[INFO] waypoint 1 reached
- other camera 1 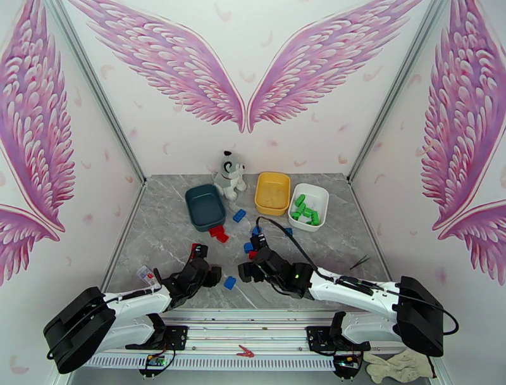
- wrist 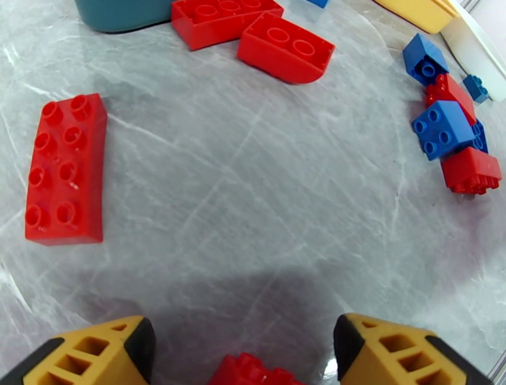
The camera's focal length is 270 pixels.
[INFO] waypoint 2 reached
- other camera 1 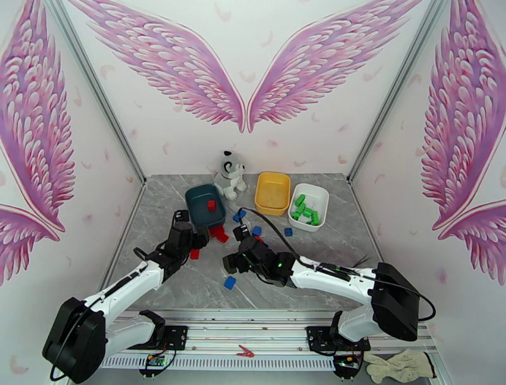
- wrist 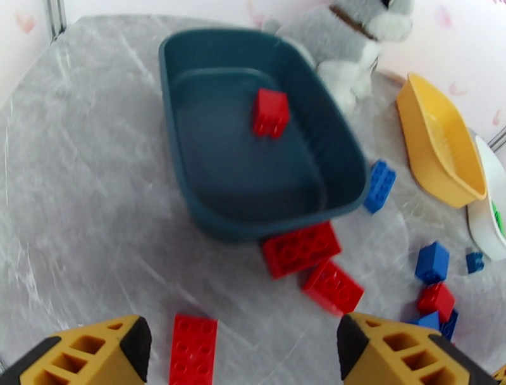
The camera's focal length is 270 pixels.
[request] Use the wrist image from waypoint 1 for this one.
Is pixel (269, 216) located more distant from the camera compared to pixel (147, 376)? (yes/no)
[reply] Yes.
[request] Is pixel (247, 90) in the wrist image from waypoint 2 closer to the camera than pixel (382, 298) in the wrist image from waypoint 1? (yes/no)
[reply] No.
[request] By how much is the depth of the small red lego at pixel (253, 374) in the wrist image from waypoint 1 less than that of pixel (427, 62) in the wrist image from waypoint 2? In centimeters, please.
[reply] 31.9 cm.
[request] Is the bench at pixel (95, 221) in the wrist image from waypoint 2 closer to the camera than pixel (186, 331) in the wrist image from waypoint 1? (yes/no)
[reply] No.
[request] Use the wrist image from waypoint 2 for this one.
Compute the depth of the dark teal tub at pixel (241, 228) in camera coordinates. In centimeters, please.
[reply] About 16.4 cm.
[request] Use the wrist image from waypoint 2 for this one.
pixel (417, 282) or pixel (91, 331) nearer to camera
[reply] Pixel (91, 331).
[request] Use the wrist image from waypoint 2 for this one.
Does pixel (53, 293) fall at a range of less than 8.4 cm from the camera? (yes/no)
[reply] No.
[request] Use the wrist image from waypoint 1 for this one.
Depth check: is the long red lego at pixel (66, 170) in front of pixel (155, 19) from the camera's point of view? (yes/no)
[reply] Yes.
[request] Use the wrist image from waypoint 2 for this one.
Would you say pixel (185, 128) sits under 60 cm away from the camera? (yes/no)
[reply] Yes.
